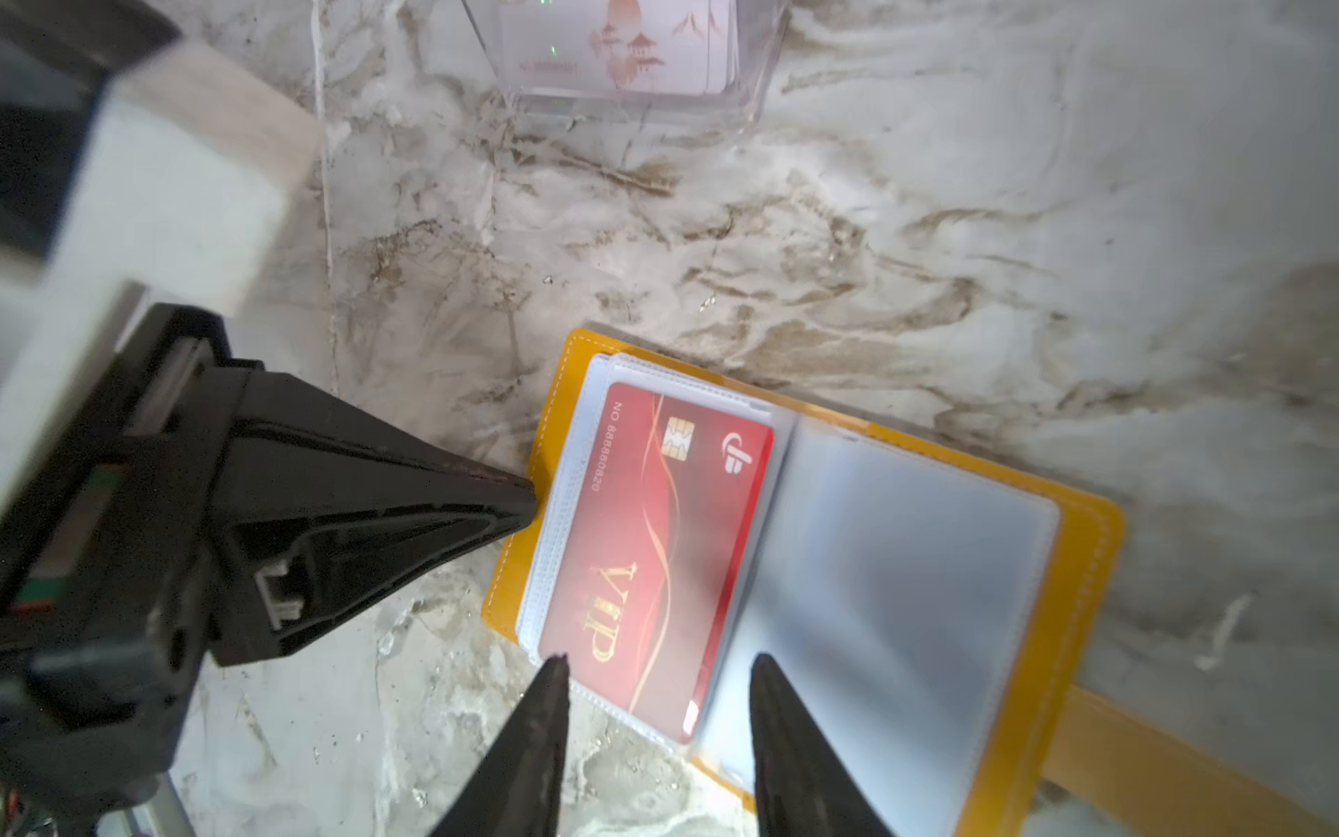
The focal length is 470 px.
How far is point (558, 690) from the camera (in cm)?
8.4
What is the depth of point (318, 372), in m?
0.22
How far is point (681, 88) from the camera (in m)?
0.15
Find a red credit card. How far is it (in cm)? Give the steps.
Pixel: (676, 469)
Edges: (568, 539), (733, 584)
Span in pixels = √((733 - 568)² + (584 - 539)²) = 171 px
Real span ≈ 5.3 cm
Depth = focal length × real span / span in pixels = 470 × 5.3 / 171 = 14.6 cm
